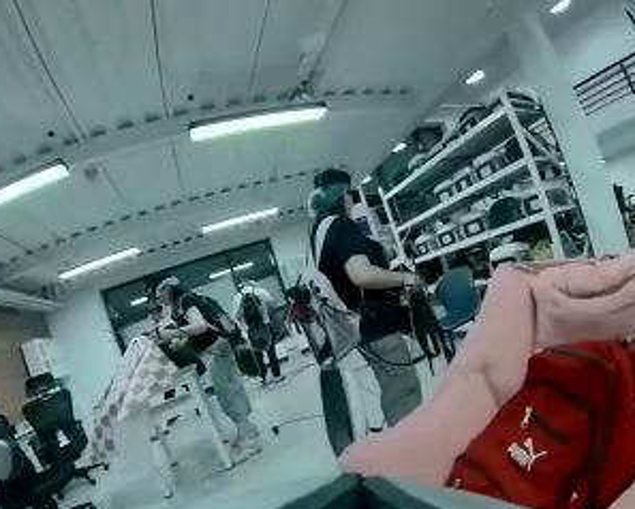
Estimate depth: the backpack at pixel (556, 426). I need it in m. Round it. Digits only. 0.4
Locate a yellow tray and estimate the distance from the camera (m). yellow tray not visible
